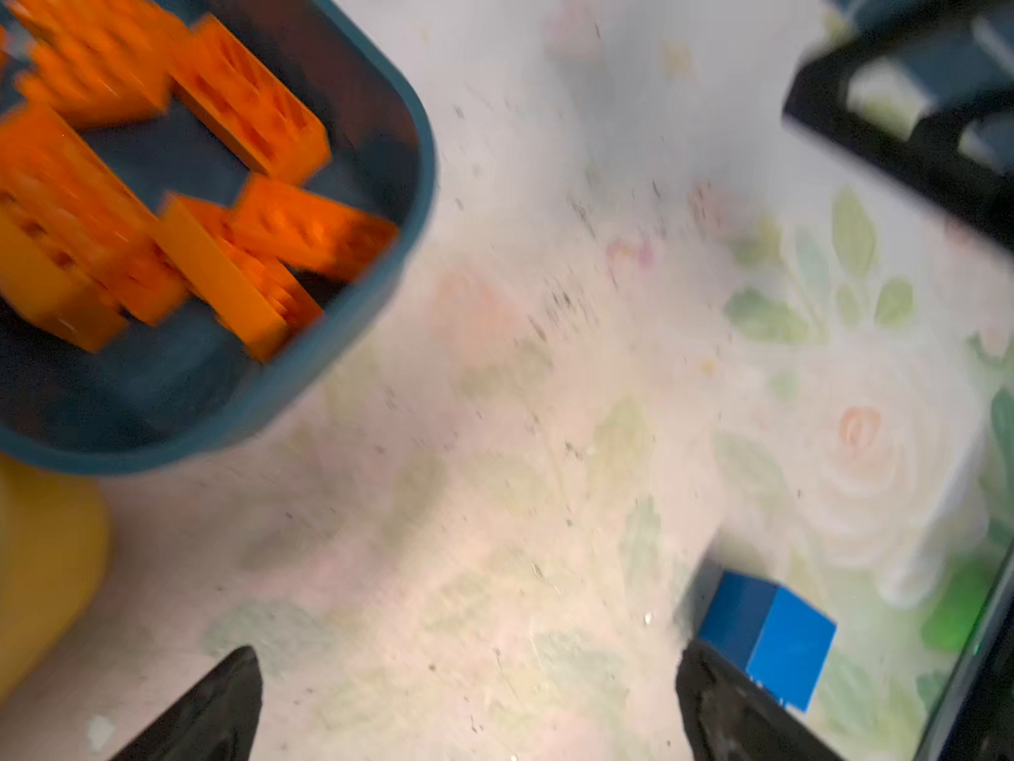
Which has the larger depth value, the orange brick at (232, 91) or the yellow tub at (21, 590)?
The orange brick
